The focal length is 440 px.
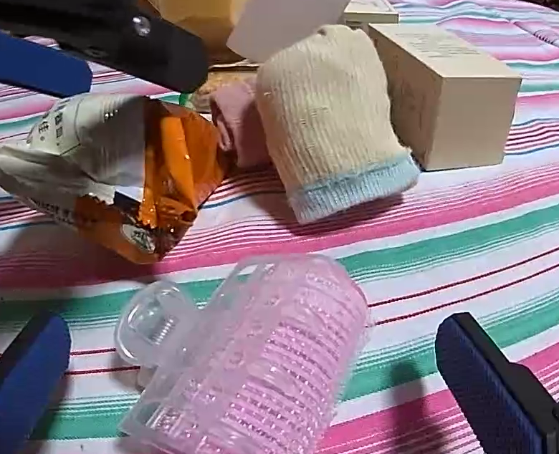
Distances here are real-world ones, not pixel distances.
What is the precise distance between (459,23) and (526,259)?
1.202 ft

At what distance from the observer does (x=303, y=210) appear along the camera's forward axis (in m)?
0.176

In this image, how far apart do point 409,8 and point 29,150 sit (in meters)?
0.479

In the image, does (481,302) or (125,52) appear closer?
(125,52)

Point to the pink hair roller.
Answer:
[254,377]

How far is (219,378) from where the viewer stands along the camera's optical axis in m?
0.102

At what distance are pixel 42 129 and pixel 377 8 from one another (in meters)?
0.260

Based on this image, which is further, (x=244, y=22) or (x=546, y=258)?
(x=244, y=22)

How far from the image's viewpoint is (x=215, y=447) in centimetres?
9.0

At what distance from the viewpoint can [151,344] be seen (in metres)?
0.118

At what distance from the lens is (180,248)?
0.589 ft

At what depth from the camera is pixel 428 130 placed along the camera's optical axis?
20.7 centimetres

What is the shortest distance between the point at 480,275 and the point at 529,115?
0.169 meters

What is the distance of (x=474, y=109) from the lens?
0.643 ft

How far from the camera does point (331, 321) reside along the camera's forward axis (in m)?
0.117

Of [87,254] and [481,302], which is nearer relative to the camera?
[481,302]

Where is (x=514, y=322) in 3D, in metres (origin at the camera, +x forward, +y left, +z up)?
(0.147, -0.088, -0.037)

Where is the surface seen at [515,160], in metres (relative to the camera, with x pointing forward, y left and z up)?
(0.224, -0.135, 0.035)
